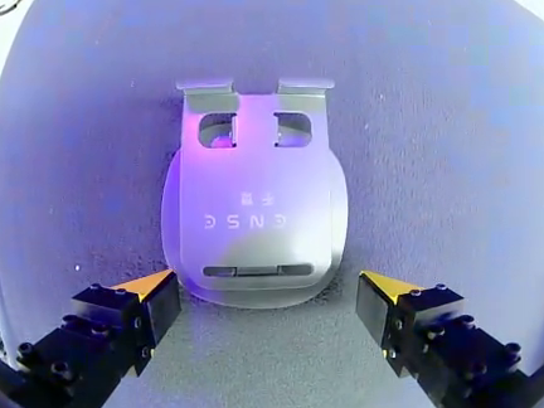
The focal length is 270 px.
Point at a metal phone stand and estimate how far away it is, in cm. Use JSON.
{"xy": [255, 207], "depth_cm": 9.8}
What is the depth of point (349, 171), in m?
0.121
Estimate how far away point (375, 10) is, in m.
0.132
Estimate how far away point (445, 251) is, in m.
0.120
